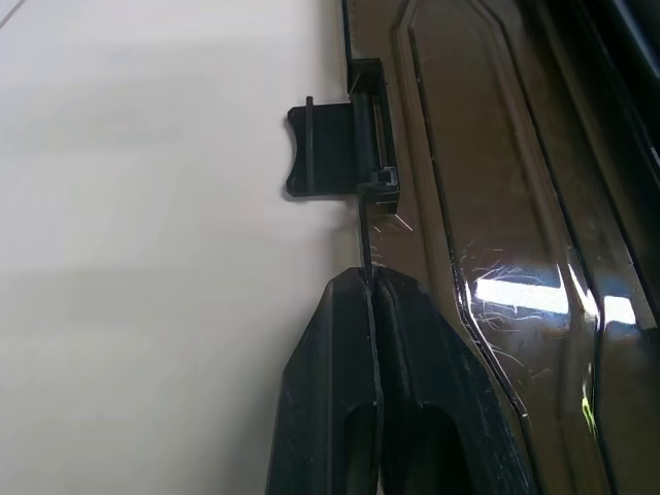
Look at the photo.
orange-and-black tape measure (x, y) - Not visible.
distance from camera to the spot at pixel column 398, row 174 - 11 cm.
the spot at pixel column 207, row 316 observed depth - 10 cm.
